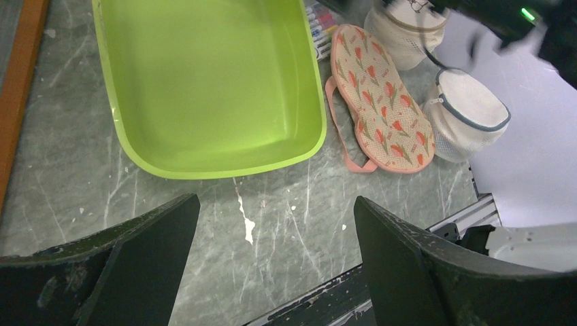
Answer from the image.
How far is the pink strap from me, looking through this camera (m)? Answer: About 0.558 m.
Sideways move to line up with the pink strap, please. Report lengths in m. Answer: 0.159 m to the right.
